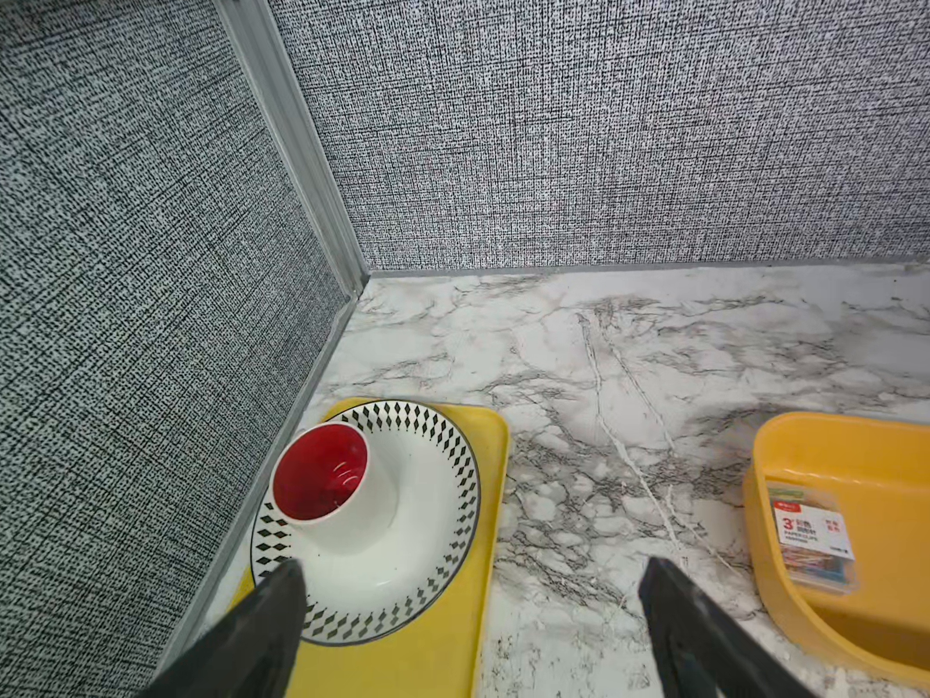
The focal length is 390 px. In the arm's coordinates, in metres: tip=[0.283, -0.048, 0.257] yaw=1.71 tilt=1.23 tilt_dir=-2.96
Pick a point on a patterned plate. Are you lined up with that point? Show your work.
Patterned plate: at (415, 545)
Spot straight below the gripper: (508, 688)
Gap right in the picture ~ -0.073 m
Gap up in the picture ~ 0.090 m
Picture right, in the arm's axes = (cos(yaw), sin(yaw)) = (cos(1.71), sin(1.71)) = (-0.139, 0.990)
Picture up, in the arm's axes = (-sin(yaw), cos(yaw)) = (-0.990, -0.139)
Move = gap right * picture right + gap up * picture up = -0.073 * (-0.139, 0.990) + 0.090 * (-0.990, -0.139) = (-0.079, -0.085) m
Goal = tip + move = (0.283, -0.048) + (-0.079, -0.085) = (0.204, -0.133) m
Length of the move = sqrt((-0.079)**2 + (-0.085)**2) = 0.116 m
Lined up (within 0.02 m)? 0.116 >= 0.02, so no
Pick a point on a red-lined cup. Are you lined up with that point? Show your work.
Red-lined cup: at (319, 478)
Spot straight below the gripper: (508, 688)
Gap right in the picture ~ -0.153 m
Gap up in the picture ~ 0.132 m
Picture right, in the arm's axes = (cos(yaw), sin(yaw)) = (cos(1.71), sin(1.71)) = (-0.139, 0.990)
Picture up, in the arm's axes = (-sin(yaw), cos(yaw)) = (-0.990, -0.139)
Move = gap right * picture right + gap up * picture up = -0.153 * (-0.139, 0.990) + 0.132 * (-0.990, -0.139) = (-0.109, -0.170) m
Goal = tip + move = (0.283, -0.048) + (-0.109, -0.170) = (0.174, -0.218) m
Length of the move = sqrt((-0.109)**2 + (-0.170)**2) = 0.202 m
Lined up (within 0.02 m)? 0.202 >= 0.02, so no
